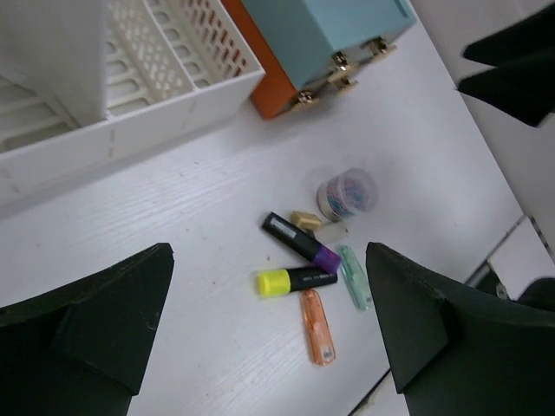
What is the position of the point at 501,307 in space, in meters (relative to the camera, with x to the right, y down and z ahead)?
(0.049, 0.021, 0.074)

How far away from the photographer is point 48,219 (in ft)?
0.991

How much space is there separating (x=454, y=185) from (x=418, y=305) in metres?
0.591

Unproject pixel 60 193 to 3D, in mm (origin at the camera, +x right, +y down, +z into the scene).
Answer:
(-204, -18, 312)

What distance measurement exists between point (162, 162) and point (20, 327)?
12.59 inches

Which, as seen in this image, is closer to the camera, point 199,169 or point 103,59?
point 103,59

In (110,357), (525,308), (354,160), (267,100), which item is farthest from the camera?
(354,160)

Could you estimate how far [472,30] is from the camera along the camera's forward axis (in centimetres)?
64.5

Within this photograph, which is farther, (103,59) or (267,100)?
(267,100)

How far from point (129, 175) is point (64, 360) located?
11.71 inches

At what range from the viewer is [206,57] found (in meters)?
0.403

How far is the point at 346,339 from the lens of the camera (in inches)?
16.56

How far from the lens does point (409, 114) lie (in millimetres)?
597

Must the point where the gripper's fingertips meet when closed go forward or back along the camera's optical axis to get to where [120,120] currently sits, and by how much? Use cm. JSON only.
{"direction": "forward", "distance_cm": 12.4}

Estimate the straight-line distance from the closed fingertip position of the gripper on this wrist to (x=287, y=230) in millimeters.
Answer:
250

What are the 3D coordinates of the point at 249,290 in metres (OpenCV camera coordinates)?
(-0.034, 0.086, 0.375)

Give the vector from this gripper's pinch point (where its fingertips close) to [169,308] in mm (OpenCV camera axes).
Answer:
(-103, 77, 183)

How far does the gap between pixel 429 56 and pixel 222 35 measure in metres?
0.495

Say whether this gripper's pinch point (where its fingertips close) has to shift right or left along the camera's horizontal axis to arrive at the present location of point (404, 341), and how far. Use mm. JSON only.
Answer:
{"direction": "right", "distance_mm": 43}

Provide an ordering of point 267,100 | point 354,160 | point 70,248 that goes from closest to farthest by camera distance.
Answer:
point 70,248 < point 267,100 < point 354,160

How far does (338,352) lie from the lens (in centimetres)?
41.1

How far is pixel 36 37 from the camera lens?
0.825 feet

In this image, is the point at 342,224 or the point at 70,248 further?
the point at 342,224

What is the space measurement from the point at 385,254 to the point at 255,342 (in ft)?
0.919

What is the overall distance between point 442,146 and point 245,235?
43.5 centimetres

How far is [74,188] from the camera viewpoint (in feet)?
1.044

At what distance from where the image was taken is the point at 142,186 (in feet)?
1.143
